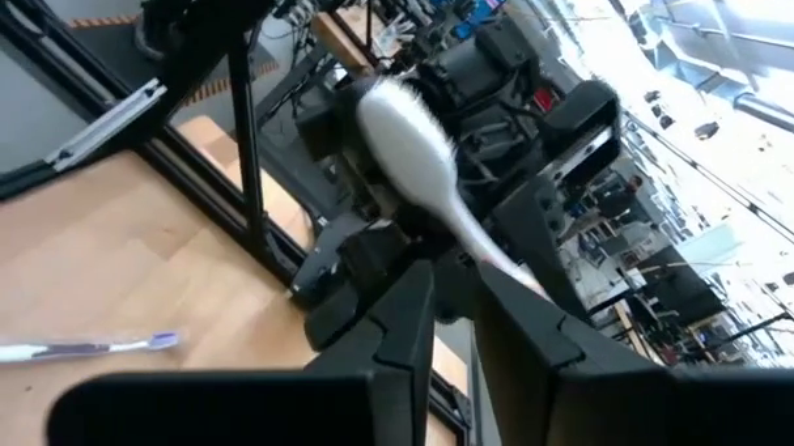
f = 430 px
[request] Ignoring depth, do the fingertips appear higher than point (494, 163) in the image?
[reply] no
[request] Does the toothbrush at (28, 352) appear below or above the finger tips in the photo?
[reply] below
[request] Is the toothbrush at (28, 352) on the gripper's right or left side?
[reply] left
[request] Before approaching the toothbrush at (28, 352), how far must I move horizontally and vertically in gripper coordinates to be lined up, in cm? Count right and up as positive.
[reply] -34.0, -18.5
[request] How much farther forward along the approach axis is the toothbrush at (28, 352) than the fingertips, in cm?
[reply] 19.5
